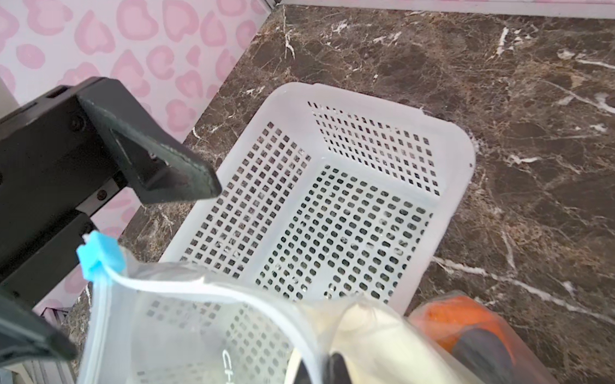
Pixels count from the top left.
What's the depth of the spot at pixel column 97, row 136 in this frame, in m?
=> 0.19 m.
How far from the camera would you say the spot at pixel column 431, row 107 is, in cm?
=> Around 44 cm.
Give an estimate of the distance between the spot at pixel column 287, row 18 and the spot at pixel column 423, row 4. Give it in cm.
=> I'd say 28 cm.
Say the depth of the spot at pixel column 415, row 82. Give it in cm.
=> Its depth is about 47 cm.
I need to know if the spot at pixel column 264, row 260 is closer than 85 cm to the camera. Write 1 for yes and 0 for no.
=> 1
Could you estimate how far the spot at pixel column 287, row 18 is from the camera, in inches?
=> 27 in.
